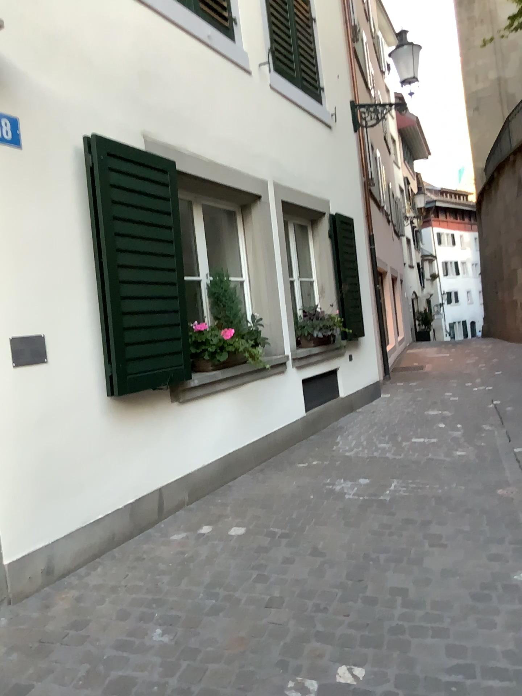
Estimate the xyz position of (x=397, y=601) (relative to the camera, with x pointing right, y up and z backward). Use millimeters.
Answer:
(598, -1136, -2523)

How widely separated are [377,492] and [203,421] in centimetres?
134

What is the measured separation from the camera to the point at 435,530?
10.6ft

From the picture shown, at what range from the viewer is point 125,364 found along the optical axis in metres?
3.45

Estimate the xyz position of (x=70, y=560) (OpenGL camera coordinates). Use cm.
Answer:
(-99, -115, -303)

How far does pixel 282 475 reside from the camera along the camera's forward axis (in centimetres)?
446

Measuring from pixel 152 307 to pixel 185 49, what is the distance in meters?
2.15

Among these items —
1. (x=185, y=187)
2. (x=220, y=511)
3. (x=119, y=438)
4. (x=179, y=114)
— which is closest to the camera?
(x=119, y=438)

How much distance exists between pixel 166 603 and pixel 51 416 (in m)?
1.11

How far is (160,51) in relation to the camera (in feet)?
13.4

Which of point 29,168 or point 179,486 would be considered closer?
point 29,168

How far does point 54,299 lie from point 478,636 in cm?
251

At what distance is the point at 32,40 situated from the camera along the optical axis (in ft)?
10.1

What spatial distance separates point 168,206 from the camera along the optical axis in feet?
12.4

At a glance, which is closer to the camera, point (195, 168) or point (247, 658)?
point (247, 658)

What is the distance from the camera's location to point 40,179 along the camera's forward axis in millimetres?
3041

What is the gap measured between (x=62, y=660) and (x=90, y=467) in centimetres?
115

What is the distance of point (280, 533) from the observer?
3316mm

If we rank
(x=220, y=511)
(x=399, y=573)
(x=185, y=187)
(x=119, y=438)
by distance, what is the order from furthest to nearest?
(x=185, y=187) > (x=220, y=511) > (x=119, y=438) > (x=399, y=573)

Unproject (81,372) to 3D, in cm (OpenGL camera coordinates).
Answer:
(-99, -18, -323)

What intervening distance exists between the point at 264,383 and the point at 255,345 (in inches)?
13.7

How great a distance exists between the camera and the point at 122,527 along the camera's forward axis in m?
3.39

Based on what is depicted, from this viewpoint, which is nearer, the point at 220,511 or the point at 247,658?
the point at 247,658
